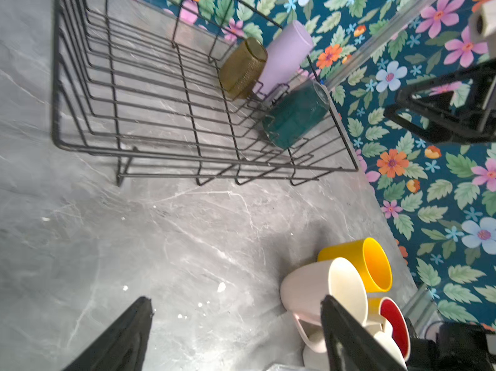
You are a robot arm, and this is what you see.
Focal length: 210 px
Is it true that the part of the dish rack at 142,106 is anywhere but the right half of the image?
Yes

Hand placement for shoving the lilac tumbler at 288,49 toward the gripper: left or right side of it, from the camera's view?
Right

